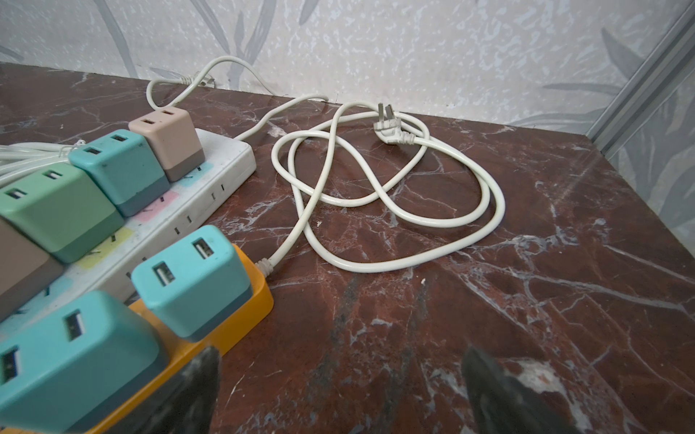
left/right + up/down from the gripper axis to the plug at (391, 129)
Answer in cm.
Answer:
7.0 cm to the right / 4.3 cm up
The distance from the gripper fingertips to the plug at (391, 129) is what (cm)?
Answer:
~26.8 cm
